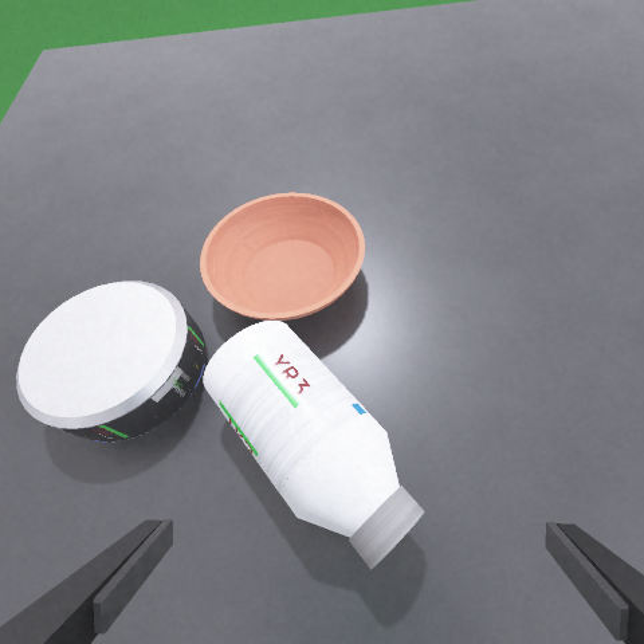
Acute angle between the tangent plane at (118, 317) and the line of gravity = 90°
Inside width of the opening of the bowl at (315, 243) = 9 centimetres
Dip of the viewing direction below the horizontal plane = 58°
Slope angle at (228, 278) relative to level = 48°
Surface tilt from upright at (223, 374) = 55°
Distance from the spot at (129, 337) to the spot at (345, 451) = 13 centimetres
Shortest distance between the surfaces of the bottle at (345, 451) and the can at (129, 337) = 2 centimetres
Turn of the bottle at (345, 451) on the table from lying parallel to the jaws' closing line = 48°
